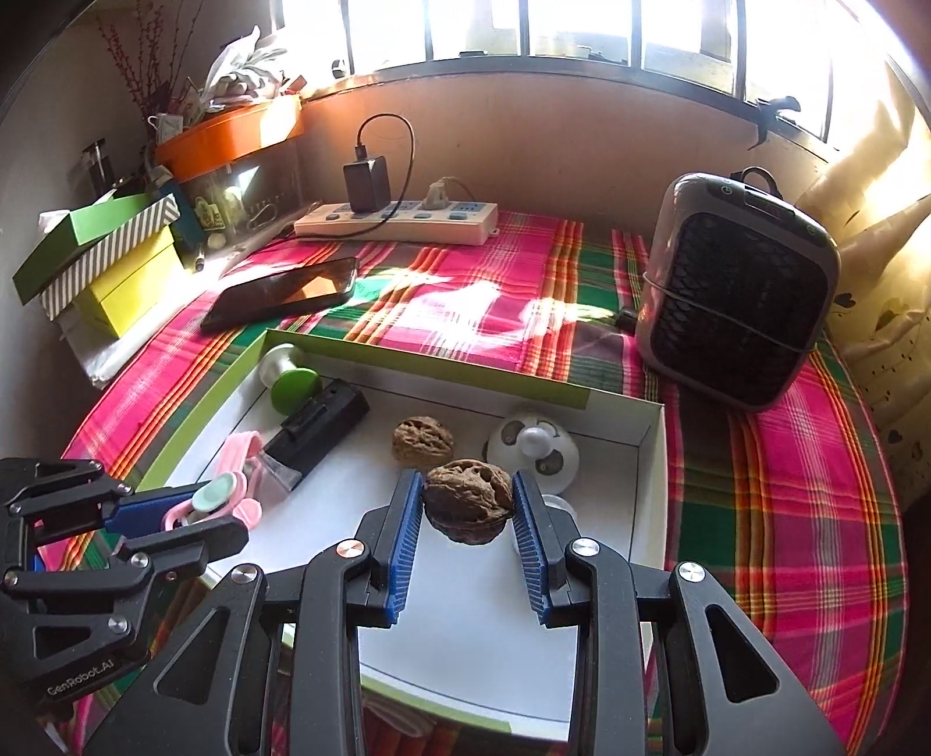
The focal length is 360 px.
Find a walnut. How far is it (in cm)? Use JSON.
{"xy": [466, 494], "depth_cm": 10.4}
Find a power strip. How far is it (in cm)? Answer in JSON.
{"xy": [464, 221], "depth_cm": 33.5}
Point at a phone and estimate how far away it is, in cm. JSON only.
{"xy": [305, 289], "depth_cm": 28.7}
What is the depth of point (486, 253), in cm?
33.6
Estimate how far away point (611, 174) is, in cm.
36.4
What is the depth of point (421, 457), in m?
0.158
